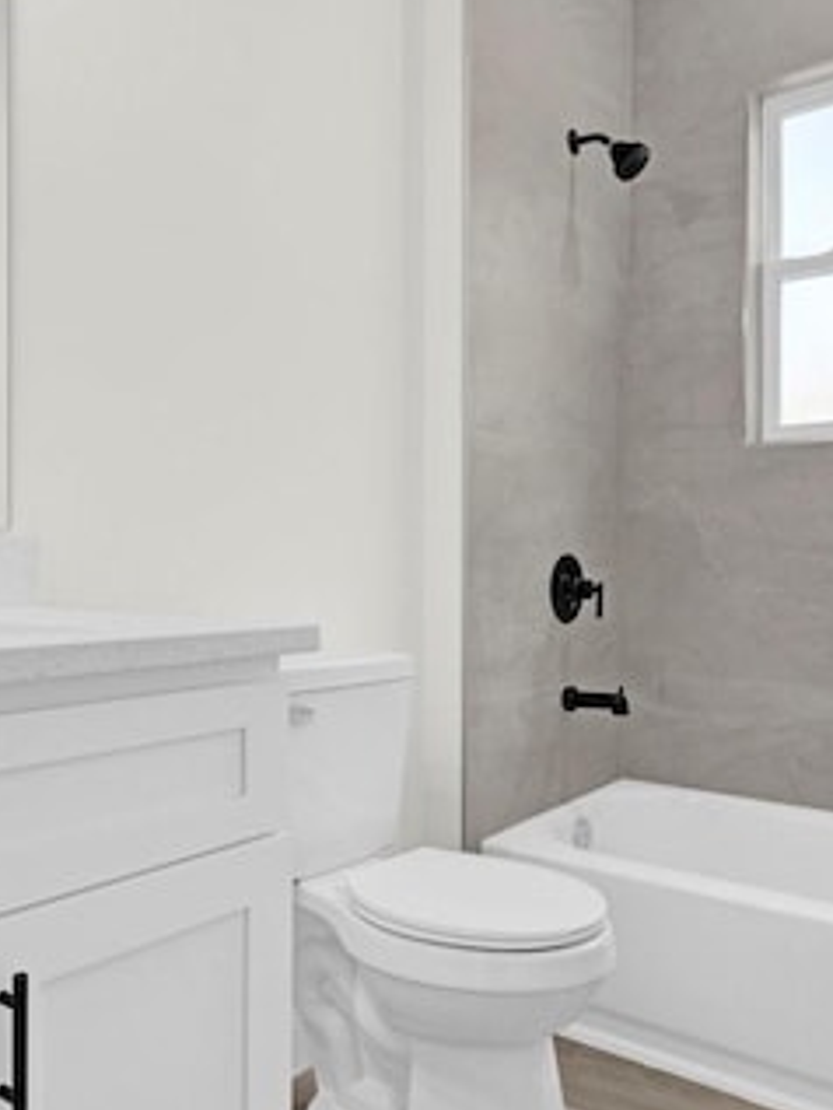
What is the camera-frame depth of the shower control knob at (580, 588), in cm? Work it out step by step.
Edges: (569, 552), (569, 625)
Actual size across the line of sight ~ 17.6 cm
Size in the image = 625 - 552 = 73 px
Focal length ~ 1070 px
Depth = focal length * actual size / size in the image = 1070 * 17.6 / 73 = 258.0 cm
